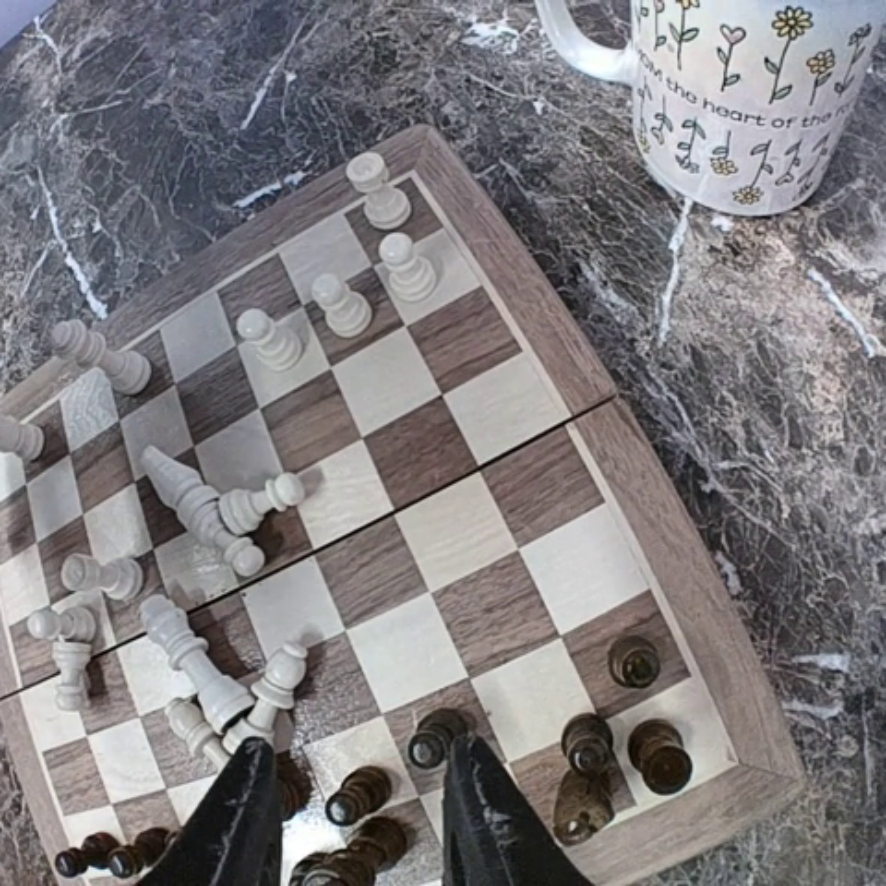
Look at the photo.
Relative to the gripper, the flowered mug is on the right.
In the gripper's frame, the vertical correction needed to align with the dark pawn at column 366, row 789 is 8 cm down.
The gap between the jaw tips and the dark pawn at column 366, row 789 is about 9 cm.
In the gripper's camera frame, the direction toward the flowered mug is up.
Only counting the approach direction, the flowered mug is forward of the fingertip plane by 12 cm.
